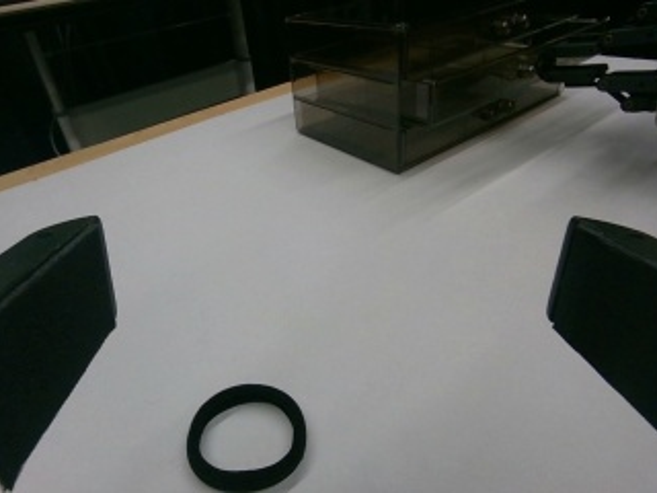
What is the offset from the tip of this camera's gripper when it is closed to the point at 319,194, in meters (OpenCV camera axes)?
(-0.005, -0.034, 0.226)

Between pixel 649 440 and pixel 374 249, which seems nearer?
pixel 649 440

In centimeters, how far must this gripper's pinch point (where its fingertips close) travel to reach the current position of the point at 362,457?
10.4

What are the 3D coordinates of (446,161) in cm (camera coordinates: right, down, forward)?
(9.4, -6.8, 36.3)

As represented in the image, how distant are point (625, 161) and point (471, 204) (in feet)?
0.439

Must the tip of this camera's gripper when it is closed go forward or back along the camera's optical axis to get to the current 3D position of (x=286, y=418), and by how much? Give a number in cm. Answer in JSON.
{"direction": "forward", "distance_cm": 7.5}

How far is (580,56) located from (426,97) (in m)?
0.117

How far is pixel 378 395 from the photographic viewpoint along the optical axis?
189 mm

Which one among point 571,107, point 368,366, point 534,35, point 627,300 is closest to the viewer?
point 627,300

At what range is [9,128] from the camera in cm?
150.4

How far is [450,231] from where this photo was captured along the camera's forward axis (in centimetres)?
28.5

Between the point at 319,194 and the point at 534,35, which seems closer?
the point at 319,194

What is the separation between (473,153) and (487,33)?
90 mm

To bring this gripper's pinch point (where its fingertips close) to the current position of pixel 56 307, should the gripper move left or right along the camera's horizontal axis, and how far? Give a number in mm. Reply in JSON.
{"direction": "left", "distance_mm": 42}

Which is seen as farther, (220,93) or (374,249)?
(220,93)

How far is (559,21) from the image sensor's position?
39.7 cm

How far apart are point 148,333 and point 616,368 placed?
0.672 feet

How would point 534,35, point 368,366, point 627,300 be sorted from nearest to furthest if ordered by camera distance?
point 627,300
point 368,366
point 534,35

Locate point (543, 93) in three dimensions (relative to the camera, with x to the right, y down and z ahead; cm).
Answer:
(20.4, -14.6, 43.8)

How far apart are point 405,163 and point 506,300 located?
6.00 inches

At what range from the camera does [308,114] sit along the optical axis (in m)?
0.407

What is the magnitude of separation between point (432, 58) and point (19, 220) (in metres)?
0.336

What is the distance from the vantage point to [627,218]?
283mm

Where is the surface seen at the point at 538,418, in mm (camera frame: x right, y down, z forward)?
(81, 66, 177)

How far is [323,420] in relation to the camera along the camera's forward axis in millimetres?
181

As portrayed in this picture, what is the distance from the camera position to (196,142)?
43.8 cm

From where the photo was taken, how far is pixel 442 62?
329mm
